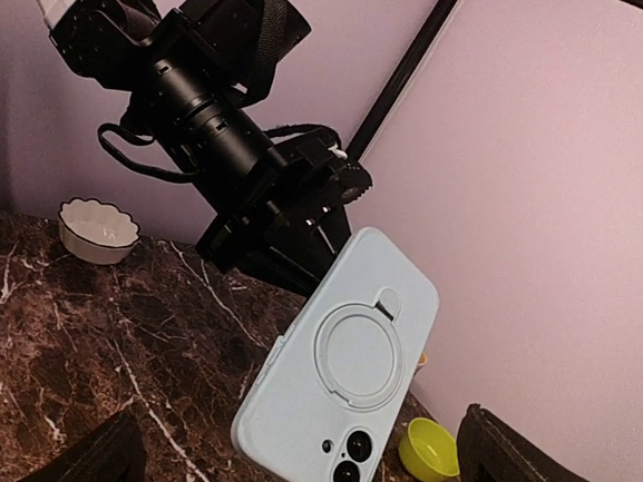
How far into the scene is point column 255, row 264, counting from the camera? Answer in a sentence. From where the picture was taken, point column 255, row 264 is about 22.1 cm away.
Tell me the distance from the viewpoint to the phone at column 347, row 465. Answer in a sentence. Along the camera's viewing axis, the phone at column 347, row 465 is 15.8 cm out.
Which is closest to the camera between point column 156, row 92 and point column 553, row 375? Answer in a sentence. Measured from the camera, the closer of point column 156, row 92 and point column 553, row 375 is point column 156, row 92.
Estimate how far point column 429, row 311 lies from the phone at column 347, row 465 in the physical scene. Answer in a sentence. The phone at column 347, row 465 and point column 429, row 311 are 10.8 cm apart.
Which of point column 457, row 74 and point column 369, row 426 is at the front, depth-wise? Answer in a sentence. Checking point column 457, row 74 against point column 369, row 426, the one with less depth is point column 369, row 426.
